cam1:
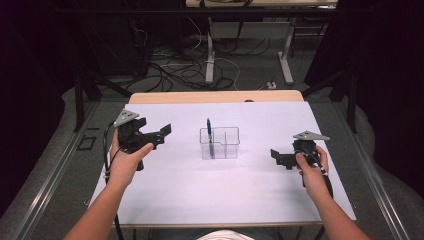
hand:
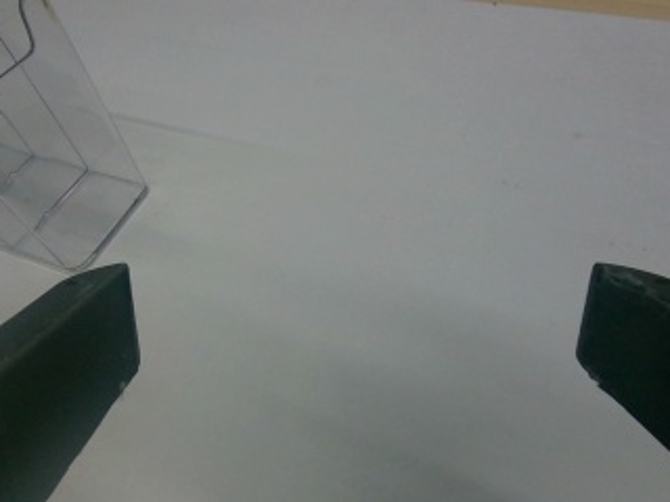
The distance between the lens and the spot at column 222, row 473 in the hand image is 150 mm.
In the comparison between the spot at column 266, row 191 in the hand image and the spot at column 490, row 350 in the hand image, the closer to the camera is the spot at column 490, row 350 in the hand image.
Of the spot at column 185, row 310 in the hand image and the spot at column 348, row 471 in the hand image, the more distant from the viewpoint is the spot at column 185, row 310 in the hand image.
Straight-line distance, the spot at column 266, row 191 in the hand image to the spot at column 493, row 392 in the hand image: 134 mm.
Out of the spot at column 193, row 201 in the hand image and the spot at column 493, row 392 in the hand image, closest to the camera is the spot at column 493, row 392 in the hand image.
